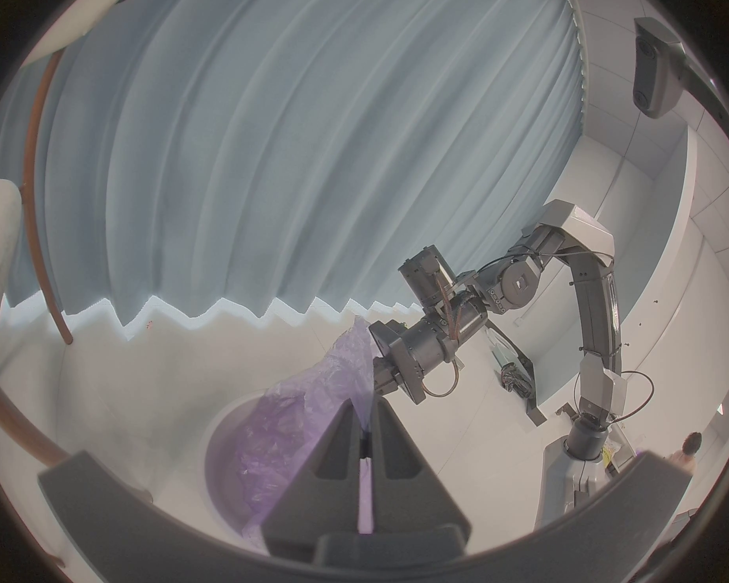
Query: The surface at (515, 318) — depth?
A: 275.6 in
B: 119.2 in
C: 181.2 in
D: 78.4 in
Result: D
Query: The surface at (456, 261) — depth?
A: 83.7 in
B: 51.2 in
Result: B
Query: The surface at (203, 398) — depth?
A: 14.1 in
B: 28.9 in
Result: A
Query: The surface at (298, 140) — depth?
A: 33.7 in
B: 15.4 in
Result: B
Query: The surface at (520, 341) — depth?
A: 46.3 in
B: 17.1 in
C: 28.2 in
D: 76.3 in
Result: D
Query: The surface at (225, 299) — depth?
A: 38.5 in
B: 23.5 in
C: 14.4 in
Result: B
